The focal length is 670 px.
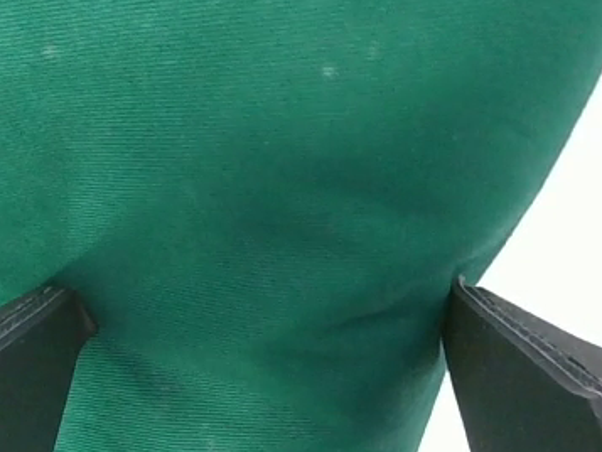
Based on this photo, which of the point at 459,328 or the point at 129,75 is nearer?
the point at 129,75

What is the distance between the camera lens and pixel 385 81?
0.377 ft

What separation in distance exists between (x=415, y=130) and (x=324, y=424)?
0.064 metres

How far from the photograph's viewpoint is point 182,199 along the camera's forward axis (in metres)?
0.123

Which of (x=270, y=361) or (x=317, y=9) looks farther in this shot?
(x=270, y=361)

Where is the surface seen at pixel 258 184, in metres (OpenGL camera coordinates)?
(-0.008, 0.008, -0.121)

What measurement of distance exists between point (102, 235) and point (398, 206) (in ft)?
0.186

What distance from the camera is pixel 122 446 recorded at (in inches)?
5.50

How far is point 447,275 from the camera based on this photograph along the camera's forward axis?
0.136 m

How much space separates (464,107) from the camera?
0.120m

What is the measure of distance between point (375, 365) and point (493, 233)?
3.6cm

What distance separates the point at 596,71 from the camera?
0.421 ft

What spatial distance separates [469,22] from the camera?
0.114 m

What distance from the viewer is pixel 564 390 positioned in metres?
0.091

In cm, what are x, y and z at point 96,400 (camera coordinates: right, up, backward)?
(-4.3, -3.7, -13.9)

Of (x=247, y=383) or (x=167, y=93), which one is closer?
(x=167, y=93)

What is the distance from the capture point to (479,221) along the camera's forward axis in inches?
5.20

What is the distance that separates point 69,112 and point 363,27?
0.054m

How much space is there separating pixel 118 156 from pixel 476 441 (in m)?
0.085

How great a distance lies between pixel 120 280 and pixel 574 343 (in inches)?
3.24

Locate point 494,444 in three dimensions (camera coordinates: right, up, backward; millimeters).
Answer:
(34, -38, -118)
